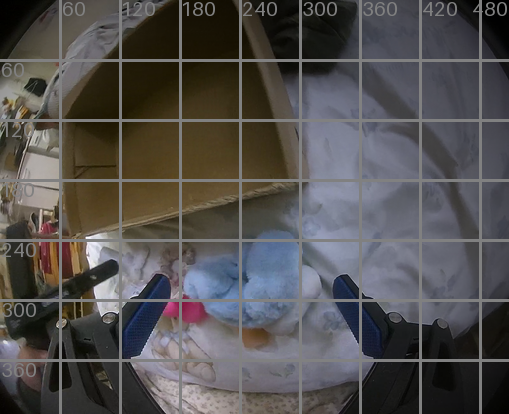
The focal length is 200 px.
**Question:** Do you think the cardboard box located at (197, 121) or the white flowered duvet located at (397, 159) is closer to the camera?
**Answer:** The white flowered duvet is nearer the lens.

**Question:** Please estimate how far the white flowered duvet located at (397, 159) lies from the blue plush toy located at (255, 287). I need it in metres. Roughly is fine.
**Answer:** The distance is about 0.16 m.

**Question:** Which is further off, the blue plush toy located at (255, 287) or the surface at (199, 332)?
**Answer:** The surface at (199, 332) sits farther back.

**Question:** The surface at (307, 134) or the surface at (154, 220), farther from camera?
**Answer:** The surface at (307, 134), it's more distant.

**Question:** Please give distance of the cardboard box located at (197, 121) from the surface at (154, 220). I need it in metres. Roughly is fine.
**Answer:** It's about 0.14 m.

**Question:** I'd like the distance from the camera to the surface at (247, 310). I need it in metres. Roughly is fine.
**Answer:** 0.13 m from the camera.

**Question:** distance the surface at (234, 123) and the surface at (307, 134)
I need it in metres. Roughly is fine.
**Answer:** I get 0.07 m.

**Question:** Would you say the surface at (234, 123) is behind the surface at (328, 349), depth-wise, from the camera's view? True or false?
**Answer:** True

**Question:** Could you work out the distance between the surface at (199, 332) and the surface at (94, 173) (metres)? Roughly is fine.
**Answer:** I'd say 0.27 m.

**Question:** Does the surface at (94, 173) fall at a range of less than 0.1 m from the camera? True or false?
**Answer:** False

